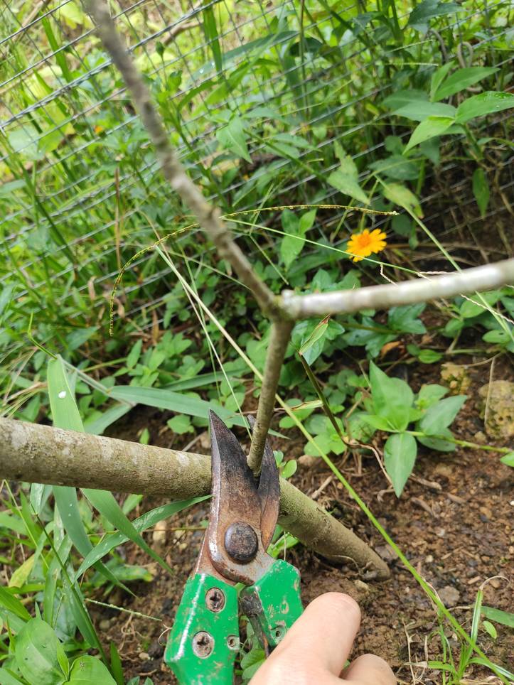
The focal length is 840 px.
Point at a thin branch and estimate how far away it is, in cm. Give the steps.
Pixel: (268, 391)
Endpoints: (252, 470), (282, 321)
Size in the image = √((282 − 252)² + (470 − 321)²) = 152 px
True size ≈ 5.1 cm
Depth = focal length × true size ÷ size in the image = 840 × 5.1 ÷ 152 = 28.2 cm
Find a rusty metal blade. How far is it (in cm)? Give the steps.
Pixel: (234, 509)
Endpoints: (212, 411), (246, 583)
Size in the image = √((246 − 212)² + (583 − 411)²) = 175 px
True size ≈ 7.6 cm
Depth = focal length × true size ÷ size in the image = 840 × 7.6 ÷ 175 = 36.5 cm
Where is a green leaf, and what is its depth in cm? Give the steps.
Pixel: (173, 402)
Endpoints: (110, 389), (244, 421)
Size in the image = √((244 − 110)² + (421 − 389)²) = 138 px
True size ≈ 8.5 cm
Depth = focal length × true size ÷ size in the image = 840 × 8.5 ÷ 138 = 51.7 cm
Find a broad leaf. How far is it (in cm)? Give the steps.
Pixel: (390, 398)
Endpoints: (371, 362), (406, 427)
Size in the image = √((406 − 371)² + (427 − 362)²) = 74 px
True size ≈ 4.4 cm
Depth = focal length × true size ÷ size in the image = 840 × 4.4 ÷ 74 = 49.9 cm
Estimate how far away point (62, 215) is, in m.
0.678
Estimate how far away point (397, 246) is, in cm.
61.5
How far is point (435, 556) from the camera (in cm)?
47.8
